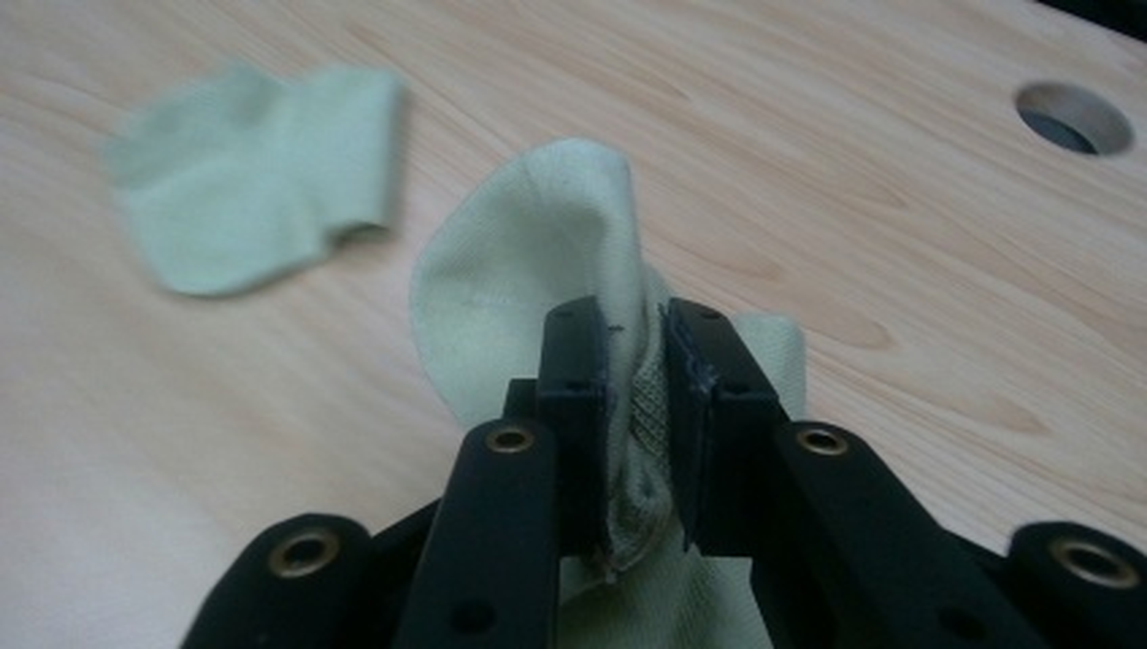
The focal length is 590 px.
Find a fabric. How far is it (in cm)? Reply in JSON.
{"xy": [252, 163], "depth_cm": 21.7}
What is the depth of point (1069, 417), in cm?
18.5
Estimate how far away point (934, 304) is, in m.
0.205
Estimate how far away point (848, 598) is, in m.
0.053
